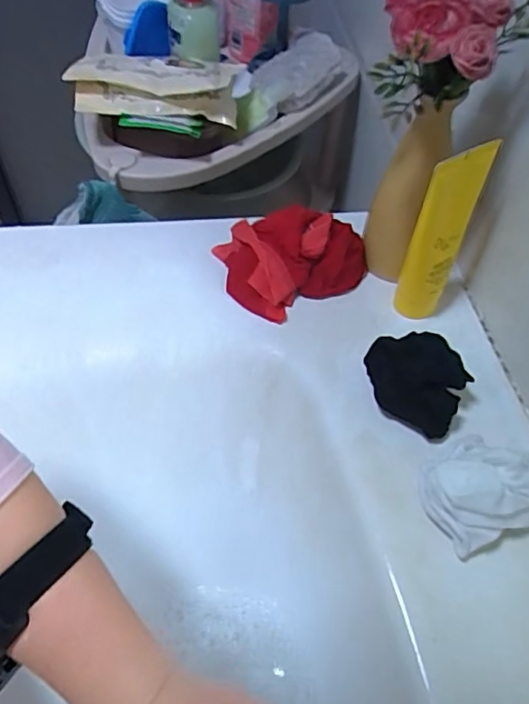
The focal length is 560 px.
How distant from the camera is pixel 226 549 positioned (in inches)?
17.97

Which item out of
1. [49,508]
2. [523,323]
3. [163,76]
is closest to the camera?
[49,508]

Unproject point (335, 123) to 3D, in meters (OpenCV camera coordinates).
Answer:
(0.105, -0.339, 0.835)

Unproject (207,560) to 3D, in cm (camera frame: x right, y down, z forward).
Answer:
(-4.7, 17.3, 45.7)

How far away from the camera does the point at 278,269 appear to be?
1.586 feet

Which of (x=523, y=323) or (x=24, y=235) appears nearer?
(x=523, y=323)

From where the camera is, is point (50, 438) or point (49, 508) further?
point (50, 438)

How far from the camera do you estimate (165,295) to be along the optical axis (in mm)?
493

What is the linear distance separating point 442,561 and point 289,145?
51.7 cm

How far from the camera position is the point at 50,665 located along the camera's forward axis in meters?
0.268

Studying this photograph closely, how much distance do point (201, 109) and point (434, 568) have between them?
0.495 m

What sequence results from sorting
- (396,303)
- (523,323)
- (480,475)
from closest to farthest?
1. (480,475)
2. (523,323)
3. (396,303)

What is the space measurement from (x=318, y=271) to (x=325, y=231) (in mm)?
40

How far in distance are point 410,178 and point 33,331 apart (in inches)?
13.07

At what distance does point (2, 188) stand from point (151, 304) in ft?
4.779

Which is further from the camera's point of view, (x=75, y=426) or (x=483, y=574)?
(x=75, y=426)

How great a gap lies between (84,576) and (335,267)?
31.9 cm

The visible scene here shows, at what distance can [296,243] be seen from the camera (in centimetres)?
48.5

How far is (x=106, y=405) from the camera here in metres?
0.458

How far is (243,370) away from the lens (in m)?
0.466

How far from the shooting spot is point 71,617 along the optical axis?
0.271 metres

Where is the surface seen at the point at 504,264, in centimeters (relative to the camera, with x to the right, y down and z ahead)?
(19.8, -7.2, 45.8)

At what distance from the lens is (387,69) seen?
37.6cm
